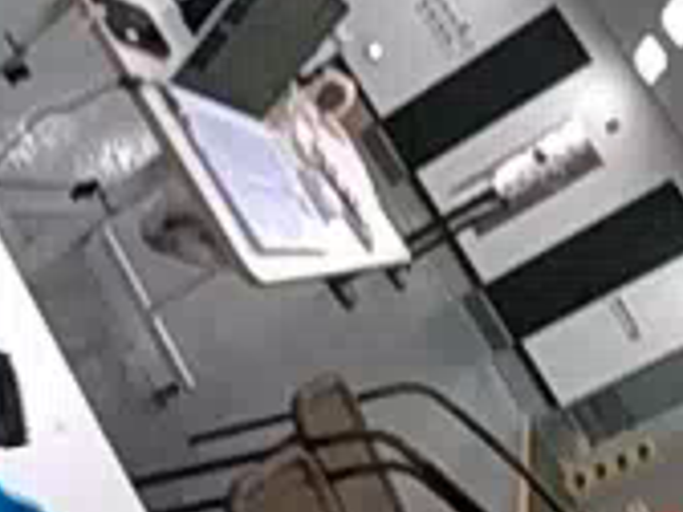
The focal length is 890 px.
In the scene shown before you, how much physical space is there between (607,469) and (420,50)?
386.1cm

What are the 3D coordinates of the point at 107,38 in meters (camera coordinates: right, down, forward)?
(-0.277, -0.258, 1.014)

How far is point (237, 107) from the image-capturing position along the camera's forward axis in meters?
1.29

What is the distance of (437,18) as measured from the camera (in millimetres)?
7992

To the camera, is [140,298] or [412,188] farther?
[412,188]

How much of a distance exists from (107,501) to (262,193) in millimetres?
812

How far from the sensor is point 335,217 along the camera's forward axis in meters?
1.56

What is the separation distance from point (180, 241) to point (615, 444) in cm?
670.7

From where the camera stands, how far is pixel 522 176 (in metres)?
8.38

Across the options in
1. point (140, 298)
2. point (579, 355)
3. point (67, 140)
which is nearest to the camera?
point (140, 298)

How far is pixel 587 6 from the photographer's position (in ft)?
26.34

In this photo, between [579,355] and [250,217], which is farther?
[579,355]

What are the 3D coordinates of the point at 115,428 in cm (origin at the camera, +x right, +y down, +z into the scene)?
(-50.7, 38.7, 191.9)

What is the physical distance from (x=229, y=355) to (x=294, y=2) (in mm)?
1738

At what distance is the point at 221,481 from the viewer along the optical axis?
222.7 cm

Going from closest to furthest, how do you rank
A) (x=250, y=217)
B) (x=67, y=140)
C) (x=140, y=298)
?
(x=250, y=217) < (x=140, y=298) < (x=67, y=140)

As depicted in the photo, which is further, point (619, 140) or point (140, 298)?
point (619, 140)

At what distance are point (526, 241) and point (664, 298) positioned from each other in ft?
4.37

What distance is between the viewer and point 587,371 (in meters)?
8.80

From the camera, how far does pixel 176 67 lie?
1198 millimetres

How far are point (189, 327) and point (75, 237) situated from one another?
1.47 m

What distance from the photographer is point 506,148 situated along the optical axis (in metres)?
8.28

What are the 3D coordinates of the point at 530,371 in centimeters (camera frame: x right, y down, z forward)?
(175.7, 111.7, 887.0)
